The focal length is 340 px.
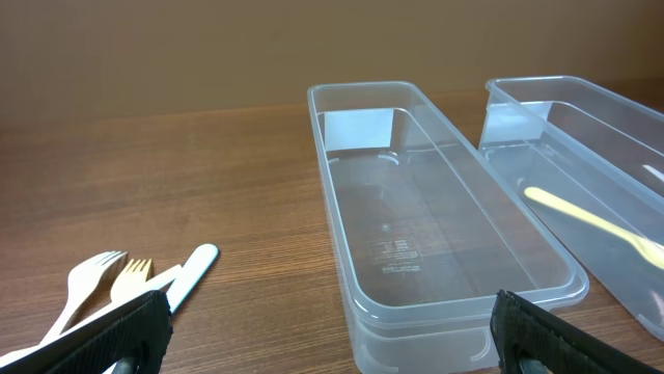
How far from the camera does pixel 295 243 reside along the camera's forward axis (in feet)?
1.088

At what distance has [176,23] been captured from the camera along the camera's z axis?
1.645 feet

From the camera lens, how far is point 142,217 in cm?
36.6

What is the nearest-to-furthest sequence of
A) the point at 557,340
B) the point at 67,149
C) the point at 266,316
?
the point at 557,340 → the point at 266,316 → the point at 67,149

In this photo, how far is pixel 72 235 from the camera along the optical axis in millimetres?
345

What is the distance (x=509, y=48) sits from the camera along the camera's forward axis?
2.020 feet

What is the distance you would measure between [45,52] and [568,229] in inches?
28.40

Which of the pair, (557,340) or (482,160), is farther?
(482,160)

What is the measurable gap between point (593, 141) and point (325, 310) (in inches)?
15.38

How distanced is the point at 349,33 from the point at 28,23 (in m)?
0.465

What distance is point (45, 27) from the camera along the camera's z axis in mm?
479

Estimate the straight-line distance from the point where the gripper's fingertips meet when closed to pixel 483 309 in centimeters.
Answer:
11.0

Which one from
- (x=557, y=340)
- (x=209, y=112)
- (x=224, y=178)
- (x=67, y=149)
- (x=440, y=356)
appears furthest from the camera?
(x=209, y=112)

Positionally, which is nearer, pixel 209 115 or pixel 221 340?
pixel 221 340

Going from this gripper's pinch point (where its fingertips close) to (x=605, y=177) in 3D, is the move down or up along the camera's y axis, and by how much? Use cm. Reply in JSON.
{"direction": "up", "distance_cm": 4.3}

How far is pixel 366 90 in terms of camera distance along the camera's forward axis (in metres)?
0.410

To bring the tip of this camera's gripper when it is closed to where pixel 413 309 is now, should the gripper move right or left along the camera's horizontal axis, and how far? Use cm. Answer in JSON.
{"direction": "right", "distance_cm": 4.2}

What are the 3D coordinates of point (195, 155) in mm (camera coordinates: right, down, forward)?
(-191, -46, 470)

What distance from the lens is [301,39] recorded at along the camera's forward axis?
1.793 feet

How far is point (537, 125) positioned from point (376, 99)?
7.06 inches

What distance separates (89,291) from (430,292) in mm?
285

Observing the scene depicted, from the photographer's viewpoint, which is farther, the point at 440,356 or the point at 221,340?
the point at 221,340

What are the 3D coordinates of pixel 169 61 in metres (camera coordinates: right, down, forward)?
(-0.259, -0.201, 0.533)

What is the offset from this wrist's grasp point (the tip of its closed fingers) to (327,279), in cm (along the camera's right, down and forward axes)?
(-0.3, 4.7, 20.1)

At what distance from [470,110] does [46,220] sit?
2.014 feet

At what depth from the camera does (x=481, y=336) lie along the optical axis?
182 millimetres

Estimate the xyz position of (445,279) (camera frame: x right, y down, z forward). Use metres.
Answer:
(0.101, 0.081, 0.298)
